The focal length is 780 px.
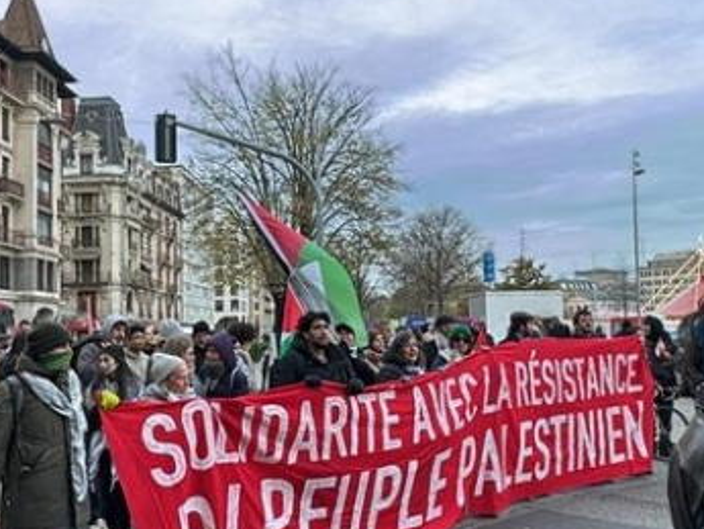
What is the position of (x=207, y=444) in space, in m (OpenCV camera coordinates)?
(-0.91, 1.13, 4.80)

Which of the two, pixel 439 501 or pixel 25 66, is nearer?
pixel 439 501

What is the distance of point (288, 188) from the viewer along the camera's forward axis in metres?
26.6

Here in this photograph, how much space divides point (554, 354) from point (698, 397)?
17.6 ft

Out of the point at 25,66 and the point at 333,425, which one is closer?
the point at 333,425

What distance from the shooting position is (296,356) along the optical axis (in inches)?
252

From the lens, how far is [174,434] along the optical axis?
466 cm

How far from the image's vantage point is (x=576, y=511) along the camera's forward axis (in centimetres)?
720

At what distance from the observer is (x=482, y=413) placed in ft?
22.5

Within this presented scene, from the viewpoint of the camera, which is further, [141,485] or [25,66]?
[25,66]

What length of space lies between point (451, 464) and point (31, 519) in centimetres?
346

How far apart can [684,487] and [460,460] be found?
13.8 feet

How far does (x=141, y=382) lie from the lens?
7.36m

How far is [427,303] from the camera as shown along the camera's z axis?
5380cm

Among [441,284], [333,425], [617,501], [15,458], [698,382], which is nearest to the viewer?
[698,382]

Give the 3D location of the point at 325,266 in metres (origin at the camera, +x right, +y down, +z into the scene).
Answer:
(-0.29, 0.03, 8.14)

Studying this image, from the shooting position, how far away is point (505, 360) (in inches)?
282

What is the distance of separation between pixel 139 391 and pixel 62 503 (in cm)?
300

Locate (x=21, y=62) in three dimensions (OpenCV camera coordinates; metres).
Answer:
(-25.05, -15.21, 58.31)

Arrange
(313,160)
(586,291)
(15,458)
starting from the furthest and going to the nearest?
(586,291) → (313,160) → (15,458)

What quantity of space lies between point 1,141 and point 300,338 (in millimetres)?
55817

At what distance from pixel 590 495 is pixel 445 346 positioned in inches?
207

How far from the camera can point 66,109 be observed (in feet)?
231
